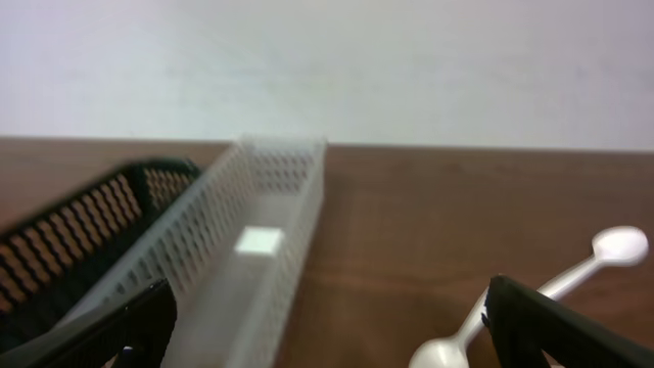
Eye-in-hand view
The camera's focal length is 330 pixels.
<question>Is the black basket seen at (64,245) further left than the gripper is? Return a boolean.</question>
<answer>True</answer>
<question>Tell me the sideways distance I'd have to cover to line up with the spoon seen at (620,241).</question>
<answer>12.4in to the right</answer>
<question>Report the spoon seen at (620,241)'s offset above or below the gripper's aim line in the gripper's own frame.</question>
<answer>5.2in down</answer>
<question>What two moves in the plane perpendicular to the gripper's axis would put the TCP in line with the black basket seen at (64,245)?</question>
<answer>11.2in to the left, then 5.5in down</answer>
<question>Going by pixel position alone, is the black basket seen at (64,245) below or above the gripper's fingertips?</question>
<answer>Above</answer>
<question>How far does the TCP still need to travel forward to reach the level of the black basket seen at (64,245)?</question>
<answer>8.8in</answer>
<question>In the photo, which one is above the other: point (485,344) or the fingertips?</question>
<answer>The fingertips</answer>
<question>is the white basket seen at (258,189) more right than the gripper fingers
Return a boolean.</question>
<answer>False</answer>
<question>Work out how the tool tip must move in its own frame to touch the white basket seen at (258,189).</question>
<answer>4.0in to the left, then 5.6in down, then 14.6in forward</answer>
